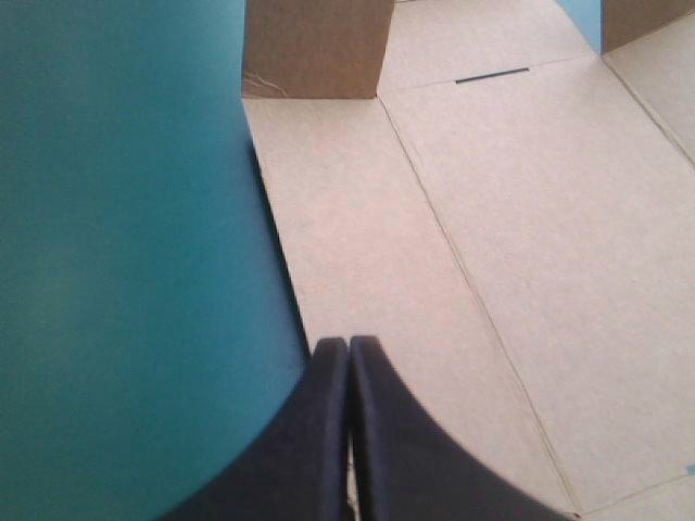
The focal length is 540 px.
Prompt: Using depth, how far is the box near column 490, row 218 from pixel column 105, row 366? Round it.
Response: 20 cm

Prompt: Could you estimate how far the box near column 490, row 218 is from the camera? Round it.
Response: 29 cm

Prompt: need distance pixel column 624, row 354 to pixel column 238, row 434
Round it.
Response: 18 cm

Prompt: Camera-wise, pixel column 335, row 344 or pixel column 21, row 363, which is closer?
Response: pixel column 335, row 344

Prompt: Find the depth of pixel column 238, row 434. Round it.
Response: 22 cm

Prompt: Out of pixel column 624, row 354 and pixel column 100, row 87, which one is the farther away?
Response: pixel column 100, row 87

